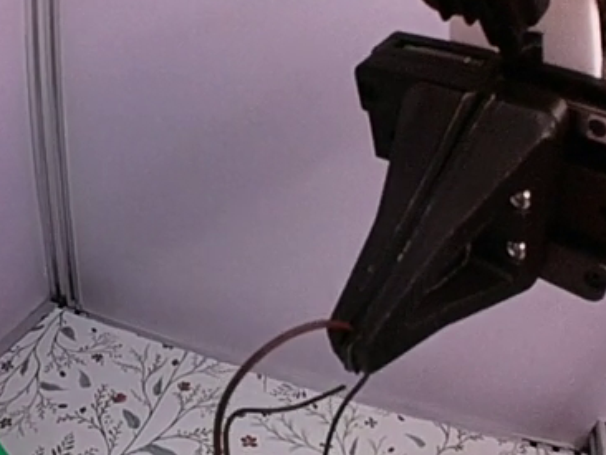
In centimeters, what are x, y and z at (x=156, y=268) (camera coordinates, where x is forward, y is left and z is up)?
(69.0, 18.3, -5.2)

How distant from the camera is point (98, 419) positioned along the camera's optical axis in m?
0.53

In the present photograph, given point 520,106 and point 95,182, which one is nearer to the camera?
point 520,106

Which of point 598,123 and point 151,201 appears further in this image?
point 151,201

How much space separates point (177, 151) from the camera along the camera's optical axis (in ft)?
2.01

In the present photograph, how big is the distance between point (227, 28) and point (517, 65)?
433 mm

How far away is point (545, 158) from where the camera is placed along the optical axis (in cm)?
14.5

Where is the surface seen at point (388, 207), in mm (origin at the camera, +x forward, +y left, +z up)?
(150, -23, 5)

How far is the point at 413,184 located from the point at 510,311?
492mm

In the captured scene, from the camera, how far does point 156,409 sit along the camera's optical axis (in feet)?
1.84

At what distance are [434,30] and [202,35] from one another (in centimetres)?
23.1

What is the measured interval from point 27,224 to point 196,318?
0.25 metres

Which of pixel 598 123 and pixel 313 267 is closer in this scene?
pixel 598 123

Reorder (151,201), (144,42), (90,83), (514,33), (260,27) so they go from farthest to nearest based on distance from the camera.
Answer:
1. (151,201)
2. (90,83)
3. (144,42)
4. (260,27)
5. (514,33)

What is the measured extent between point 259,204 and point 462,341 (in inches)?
10.90

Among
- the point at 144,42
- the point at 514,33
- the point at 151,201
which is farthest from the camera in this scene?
the point at 151,201

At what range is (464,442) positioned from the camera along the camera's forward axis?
1.877ft

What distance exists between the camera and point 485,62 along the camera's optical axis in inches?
6.47

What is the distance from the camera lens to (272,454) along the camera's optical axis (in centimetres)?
53.1

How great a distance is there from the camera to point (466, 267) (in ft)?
0.55

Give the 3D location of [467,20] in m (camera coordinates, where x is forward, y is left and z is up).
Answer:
(0.140, -0.045, 0.055)

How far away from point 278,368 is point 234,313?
0.09 m

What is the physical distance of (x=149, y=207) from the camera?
654 millimetres
